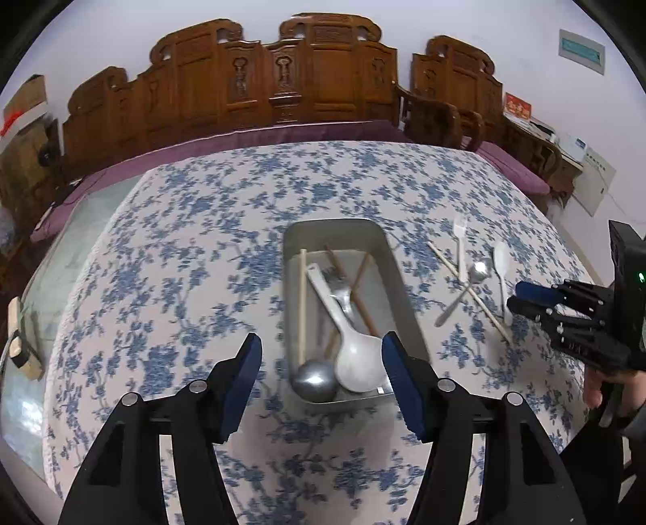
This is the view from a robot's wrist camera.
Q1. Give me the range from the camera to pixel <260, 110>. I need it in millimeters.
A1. 1019 mm.

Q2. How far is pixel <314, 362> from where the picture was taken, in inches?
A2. 9.3 in.

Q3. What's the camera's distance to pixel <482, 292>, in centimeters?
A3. 29.9 cm.

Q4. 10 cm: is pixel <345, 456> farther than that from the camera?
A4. Yes.

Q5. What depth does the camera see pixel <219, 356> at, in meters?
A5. 0.240 m.

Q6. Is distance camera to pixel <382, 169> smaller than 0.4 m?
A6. No.

